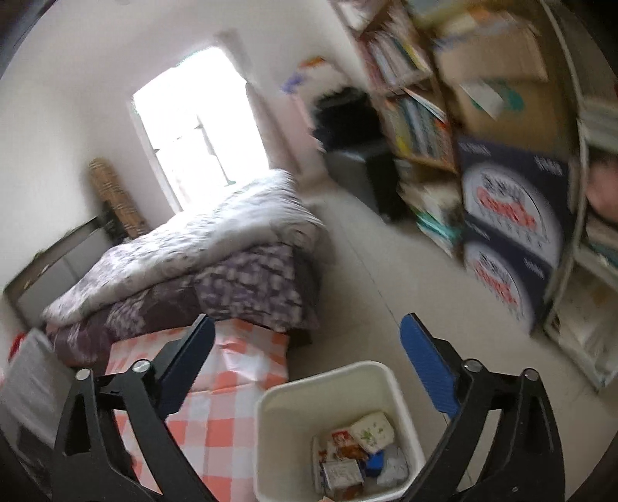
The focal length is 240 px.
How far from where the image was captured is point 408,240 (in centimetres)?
103.8

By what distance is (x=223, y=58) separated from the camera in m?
1.872

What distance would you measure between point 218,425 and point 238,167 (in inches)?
102.55

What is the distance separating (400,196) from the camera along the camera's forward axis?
3.660 feet

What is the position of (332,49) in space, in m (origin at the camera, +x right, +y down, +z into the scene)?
(0.216, -1.899, 1.609)

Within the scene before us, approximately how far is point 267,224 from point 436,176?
0.790 meters

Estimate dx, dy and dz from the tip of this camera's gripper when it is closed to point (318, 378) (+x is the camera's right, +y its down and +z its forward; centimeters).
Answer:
(1.4, 16.3, 21.1)

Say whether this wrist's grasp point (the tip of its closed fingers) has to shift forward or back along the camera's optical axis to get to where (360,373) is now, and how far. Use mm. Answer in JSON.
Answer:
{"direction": "forward", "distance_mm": 206}

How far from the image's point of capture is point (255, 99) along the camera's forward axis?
201.2 centimetres

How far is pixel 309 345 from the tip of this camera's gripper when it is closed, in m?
0.672

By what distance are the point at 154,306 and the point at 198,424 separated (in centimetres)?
44.6

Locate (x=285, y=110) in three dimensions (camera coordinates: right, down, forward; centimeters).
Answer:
(-24.8, -147.7, 214.8)

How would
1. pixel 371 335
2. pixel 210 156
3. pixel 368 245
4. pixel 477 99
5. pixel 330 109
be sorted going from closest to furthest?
pixel 477 99
pixel 371 335
pixel 368 245
pixel 330 109
pixel 210 156

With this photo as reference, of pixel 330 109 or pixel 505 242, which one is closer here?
pixel 505 242

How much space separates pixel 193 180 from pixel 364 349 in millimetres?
2642

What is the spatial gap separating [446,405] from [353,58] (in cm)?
202.6

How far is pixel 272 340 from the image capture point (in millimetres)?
578

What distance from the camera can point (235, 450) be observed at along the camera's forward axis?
25.8 centimetres

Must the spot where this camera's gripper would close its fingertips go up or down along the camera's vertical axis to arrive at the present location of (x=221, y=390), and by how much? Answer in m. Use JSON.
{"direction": "down", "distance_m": 0.223}

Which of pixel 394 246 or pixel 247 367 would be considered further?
pixel 394 246

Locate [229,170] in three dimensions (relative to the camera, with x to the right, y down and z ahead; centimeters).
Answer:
(-91.0, -93.1, 249.6)

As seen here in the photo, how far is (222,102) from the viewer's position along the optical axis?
83.63 inches

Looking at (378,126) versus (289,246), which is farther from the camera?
(378,126)

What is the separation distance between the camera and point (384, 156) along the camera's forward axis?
1.027 meters

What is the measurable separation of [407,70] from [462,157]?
0.355m

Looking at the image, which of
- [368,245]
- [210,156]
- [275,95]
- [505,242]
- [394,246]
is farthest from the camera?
[210,156]

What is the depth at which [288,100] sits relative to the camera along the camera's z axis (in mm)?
2102
